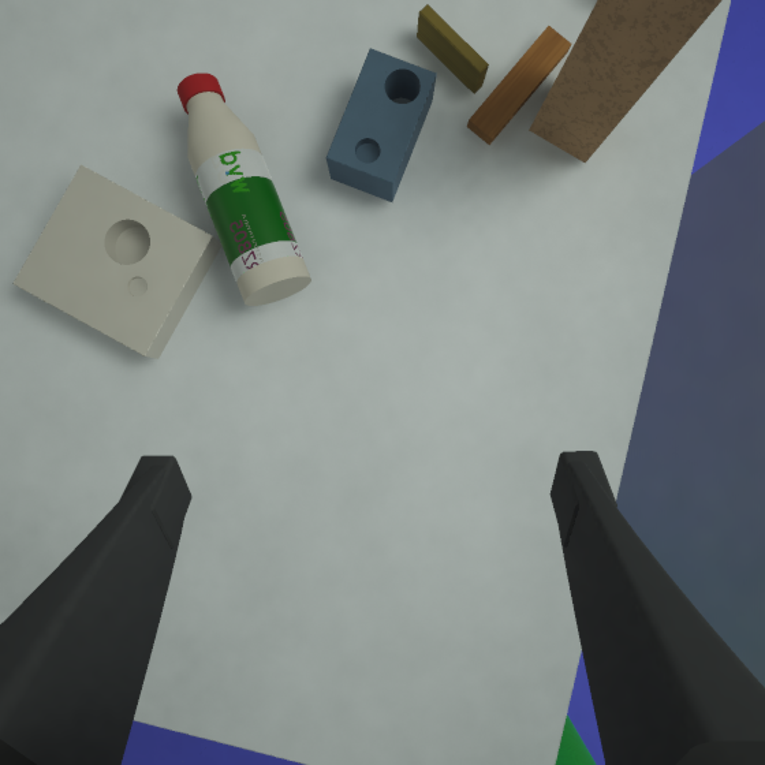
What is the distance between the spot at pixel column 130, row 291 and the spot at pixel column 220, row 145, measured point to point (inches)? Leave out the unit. 4.7
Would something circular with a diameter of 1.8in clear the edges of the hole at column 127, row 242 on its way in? no
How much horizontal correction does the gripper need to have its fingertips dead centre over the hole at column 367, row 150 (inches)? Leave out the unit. 7.5
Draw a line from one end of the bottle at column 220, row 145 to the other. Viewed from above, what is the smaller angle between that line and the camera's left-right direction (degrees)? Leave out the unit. 68
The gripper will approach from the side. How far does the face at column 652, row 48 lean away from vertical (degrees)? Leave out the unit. 0
